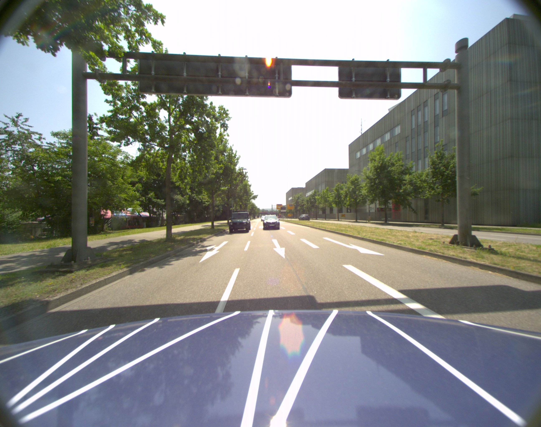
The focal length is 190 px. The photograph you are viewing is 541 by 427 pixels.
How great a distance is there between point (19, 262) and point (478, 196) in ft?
130

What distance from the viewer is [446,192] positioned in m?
22.6

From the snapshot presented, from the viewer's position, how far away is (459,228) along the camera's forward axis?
643 cm

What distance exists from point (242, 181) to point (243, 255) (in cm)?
2446

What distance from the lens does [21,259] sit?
7.08m

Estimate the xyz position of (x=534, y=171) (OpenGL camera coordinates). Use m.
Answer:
(29.55, 4.97, -21.33)

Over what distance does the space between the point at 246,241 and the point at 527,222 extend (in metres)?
31.5

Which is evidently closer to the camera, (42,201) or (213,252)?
(213,252)

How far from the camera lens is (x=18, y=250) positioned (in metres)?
9.80

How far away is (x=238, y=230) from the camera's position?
2035 centimetres

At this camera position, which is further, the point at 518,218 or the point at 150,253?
the point at 518,218

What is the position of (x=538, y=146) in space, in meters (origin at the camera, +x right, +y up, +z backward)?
(29.97, 7.72, -21.34)

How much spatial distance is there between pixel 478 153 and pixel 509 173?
14.2 ft

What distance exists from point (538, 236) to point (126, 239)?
27.9m

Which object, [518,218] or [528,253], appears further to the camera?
[518,218]

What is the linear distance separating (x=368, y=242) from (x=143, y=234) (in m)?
16.6

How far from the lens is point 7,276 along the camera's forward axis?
5.31m

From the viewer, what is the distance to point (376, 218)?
149 ft

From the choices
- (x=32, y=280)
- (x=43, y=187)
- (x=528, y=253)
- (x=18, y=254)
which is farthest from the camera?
(x=43, y=187)

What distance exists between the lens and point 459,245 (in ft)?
20.8

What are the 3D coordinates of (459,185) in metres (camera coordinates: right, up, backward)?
(6.31, 1.00, -6.39)

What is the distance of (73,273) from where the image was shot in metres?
5.17

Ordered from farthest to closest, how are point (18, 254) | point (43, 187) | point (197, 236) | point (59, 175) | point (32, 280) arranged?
point (59, 175)
point (43, 187)
point (197, 236)
point (18, 254)
point (32, 280)
